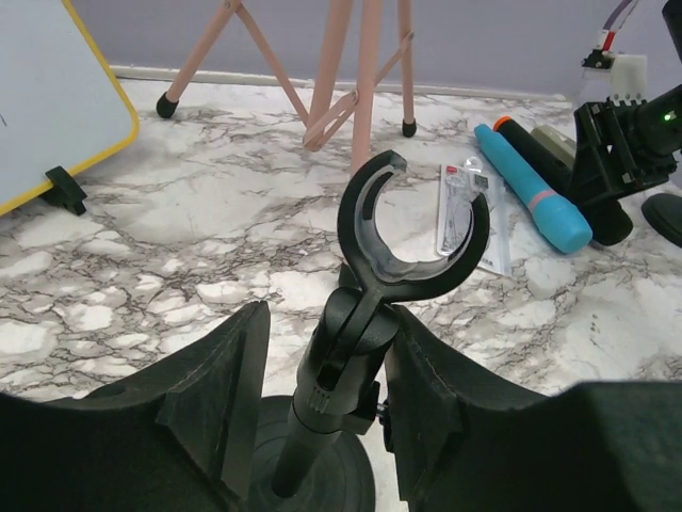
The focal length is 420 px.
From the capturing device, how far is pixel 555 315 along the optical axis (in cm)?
40.3

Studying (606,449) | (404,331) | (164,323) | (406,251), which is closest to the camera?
(606,449)

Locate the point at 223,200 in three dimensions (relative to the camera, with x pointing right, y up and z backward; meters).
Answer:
(-0.117, 0.059, -0.403)

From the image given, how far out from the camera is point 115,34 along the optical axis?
1.646 ft

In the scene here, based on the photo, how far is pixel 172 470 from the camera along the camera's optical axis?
0.07 m

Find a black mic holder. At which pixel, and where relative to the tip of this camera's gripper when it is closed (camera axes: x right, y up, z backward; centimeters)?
(386, 286), offset (1.9, 1.2, 2.9)

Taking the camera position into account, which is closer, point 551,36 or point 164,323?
point 164,323

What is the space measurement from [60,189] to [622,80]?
0.55 meters

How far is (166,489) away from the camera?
6.7 centimetres

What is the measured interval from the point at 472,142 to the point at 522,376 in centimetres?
36.7

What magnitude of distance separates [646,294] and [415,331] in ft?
1.53

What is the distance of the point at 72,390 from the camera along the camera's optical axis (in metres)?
0.26

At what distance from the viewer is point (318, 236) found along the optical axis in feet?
1.31

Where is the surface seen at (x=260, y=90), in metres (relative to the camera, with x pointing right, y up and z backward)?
(-0.113, 0.229, -0.557)

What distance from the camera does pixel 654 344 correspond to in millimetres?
408

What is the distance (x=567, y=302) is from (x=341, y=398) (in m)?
0.36

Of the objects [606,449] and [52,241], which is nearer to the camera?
[606,449]

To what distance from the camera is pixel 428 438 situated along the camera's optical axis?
0.240 ft
